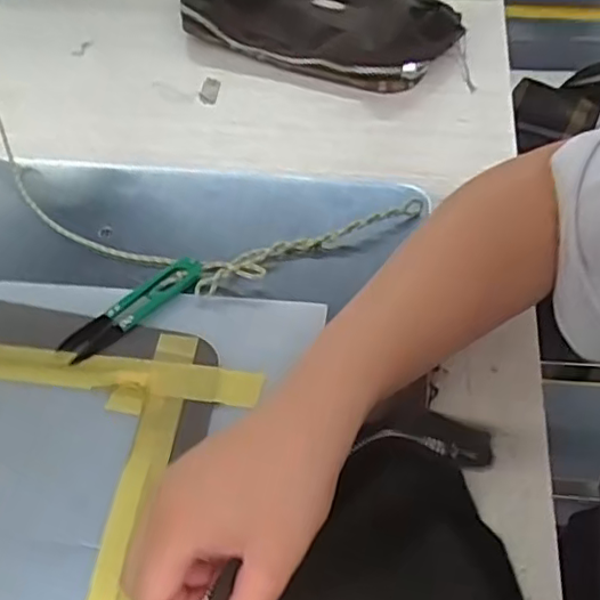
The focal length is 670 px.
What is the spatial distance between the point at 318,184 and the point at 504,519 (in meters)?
0.285

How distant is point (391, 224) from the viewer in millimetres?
478

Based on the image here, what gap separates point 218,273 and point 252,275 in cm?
2.2

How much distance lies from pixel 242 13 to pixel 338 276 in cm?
35.0

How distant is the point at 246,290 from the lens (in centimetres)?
44.6

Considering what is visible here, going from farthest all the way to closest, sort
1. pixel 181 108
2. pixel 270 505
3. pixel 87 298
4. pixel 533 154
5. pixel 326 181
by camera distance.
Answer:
pixel 181 108 → pixel 326 181 → pixel 87 298 → pixel 533 154 → pixel 270 505

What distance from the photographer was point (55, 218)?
0.490 metres

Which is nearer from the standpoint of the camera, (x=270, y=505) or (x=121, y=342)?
(x=270, y=505)

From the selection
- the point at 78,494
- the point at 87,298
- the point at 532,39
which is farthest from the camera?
the point at 532,39

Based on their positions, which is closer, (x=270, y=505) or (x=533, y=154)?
(x=270, y=505)

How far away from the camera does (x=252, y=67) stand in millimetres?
640

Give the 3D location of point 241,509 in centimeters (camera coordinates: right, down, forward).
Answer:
(-2.5, 8.8, 27.3)

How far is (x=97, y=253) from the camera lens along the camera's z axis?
469 millimetres

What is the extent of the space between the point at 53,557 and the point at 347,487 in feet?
0.517

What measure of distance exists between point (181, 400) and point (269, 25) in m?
0.443

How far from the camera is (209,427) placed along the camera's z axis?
0.383 metres

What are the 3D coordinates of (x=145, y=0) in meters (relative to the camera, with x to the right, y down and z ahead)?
(-0.163, -0.305, 0.742)

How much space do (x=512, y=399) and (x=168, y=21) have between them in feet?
1.633

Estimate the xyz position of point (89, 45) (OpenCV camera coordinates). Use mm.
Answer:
(-202, -238, 671)

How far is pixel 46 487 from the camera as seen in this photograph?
0.352 metres

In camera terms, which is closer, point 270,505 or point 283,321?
point 270,505

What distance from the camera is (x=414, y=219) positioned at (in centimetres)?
48.6

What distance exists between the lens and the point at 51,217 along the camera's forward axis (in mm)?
491
